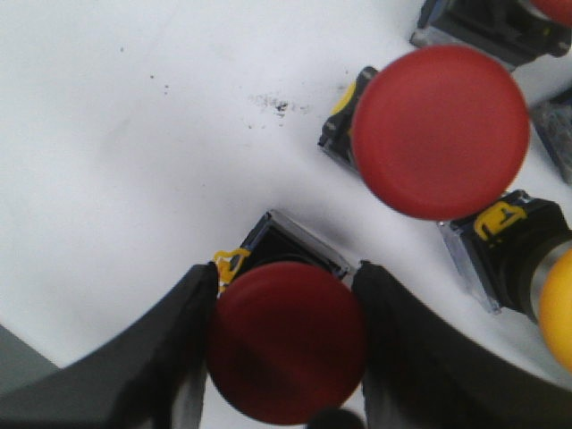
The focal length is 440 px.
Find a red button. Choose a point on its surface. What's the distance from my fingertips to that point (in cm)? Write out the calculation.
Where the fingertips would meet: pixel (285, 321), depth: about 11.6 cm
Red button: pixel (440, 129), depth: about 9.6 cm
Forward = object depth - fingertip depth = 9.6 - 11.6 = -2.0 cm
Right of the fingertips: about 3.3 cm
Down from the fingertips: about -4.8 cm
Straight-line distance = sqrt(forward^2 + right^2 + down^2) = sqrt((-2.0)^2 + 3.3^2 + (-4.8)^2) = 6.2 cm
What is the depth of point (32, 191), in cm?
17.3
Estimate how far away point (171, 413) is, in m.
0.069
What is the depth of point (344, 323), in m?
0.099
